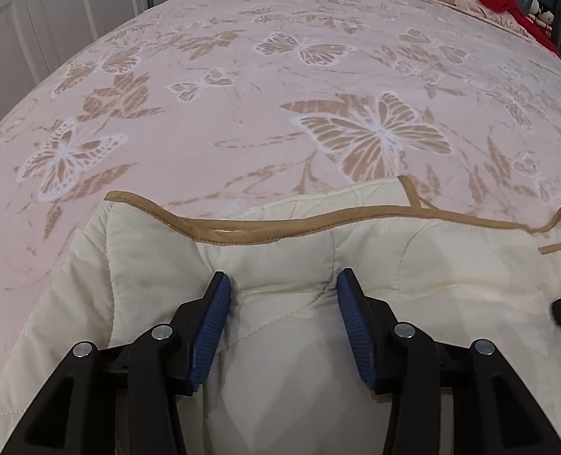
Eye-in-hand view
the surface at (358, 26) compared to the surface at (141, 273), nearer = The surface at (141, 273)
direct distance the surface at (290, 15)–the surface at (495, 142) = 420 mm
the surface at (290, 15) depth (from camera) = 419 mm
further back: the surface at (66, 206) or the surface at (364, 438) = The surface at (66, 206)
depth of the surface at (317, 256) = 135 mm
